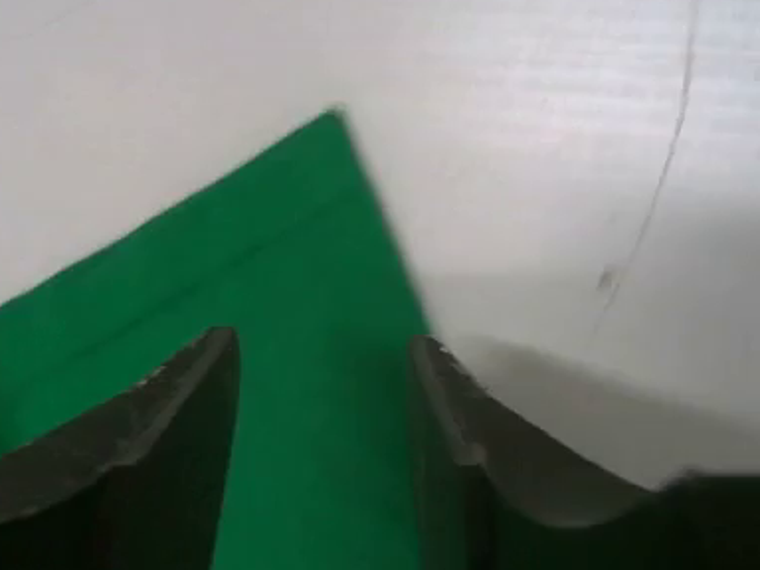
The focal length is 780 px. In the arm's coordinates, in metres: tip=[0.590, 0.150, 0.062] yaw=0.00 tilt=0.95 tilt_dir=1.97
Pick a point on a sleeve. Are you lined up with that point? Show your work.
Sleeve: at (254, 258)
Going straight down, the gripper lands at: (401, 332)
Offset right in the picture ≈ -0.041 m
Offset up in the picture ≈ 0.017 m
Picture right, in the arm's axes = (cos(yaw), sin(yaw)) = (cos(0.00), sin(0.00)) = (1.000, 0.000)
Picture up, in the arm's axes = (-sin(yaw), cos(yaw)) = (0.000, 1.000)
Move = offset right · picture right + offset up · picture up = -0.041 · (1.000, 0.000) + 0.017 · (0.000, 1.000) = (-0.041, 0.017) m
Target = tip + move = (0.590, 0.150) + (-0.041, 0.017) = (0.549, 0.167) m
Length of the move = √((-0.041)² + 0.017²) = 0.044 m
Lined up (within 0.02 m)? 0.044 ≥ 0.02, so no
